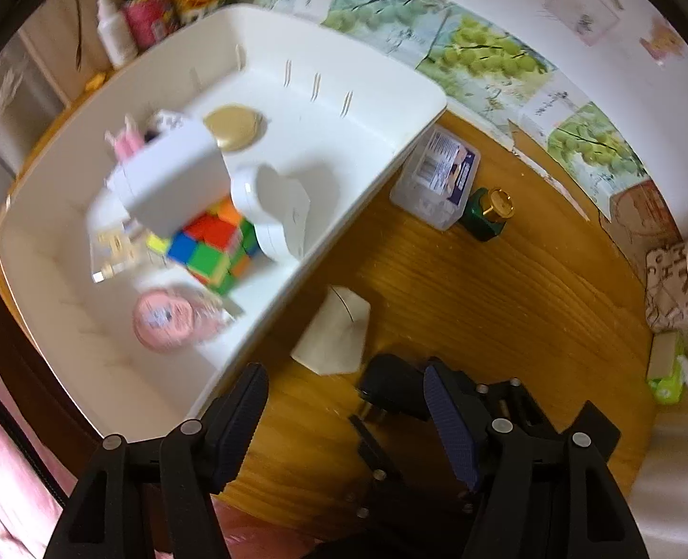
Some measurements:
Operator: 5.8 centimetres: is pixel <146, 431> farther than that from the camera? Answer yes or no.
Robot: Yes
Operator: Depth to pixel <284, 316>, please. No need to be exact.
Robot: About 21 centimetres.
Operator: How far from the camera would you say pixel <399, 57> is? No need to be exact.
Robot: Its depth is about 30 centimetres.
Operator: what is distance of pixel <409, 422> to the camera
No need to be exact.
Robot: I'd say 21 centimetres.
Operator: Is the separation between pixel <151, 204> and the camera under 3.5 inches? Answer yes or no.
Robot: No
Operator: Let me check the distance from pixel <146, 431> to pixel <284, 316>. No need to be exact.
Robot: It comes to 13 centimetres.
